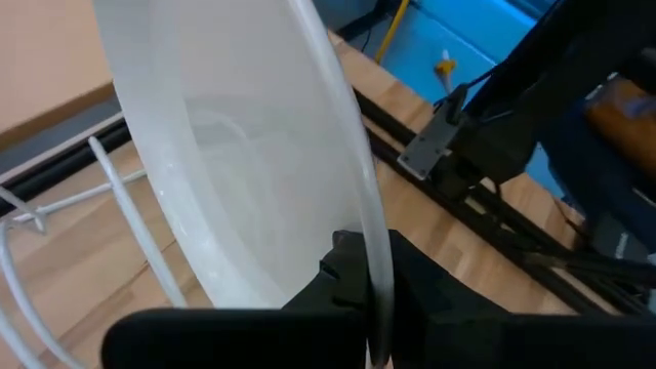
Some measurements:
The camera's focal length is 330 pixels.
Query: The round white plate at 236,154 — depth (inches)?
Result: 7.1 inches.
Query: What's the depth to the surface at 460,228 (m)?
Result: 0.508 meters.
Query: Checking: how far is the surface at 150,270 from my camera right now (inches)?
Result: 14.1 inches.
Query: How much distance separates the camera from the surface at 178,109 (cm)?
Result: 19.5 centimeters.
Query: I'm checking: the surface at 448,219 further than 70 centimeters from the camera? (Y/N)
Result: N.
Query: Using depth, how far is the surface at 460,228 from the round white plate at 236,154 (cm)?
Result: 42.0 centimeters.
